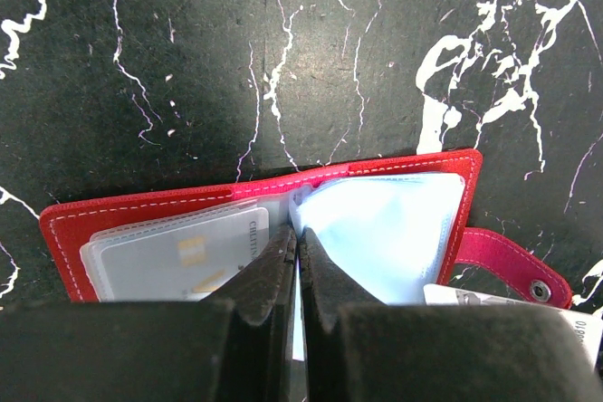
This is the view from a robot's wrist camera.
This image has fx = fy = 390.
<question>What's the straight-line gap from fingertip to the grey-white credit card @ x=169, y=263? (Unit: centimetres) Roughly is fine.</question>
<answer>5cm, roughly.</answer>
<question>L/R offset to the red card holder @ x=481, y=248 from the tips? (Unit: centimetres) Roughly is fine.</question>
<answer>8cm right to line up with the red card holder.</answer>
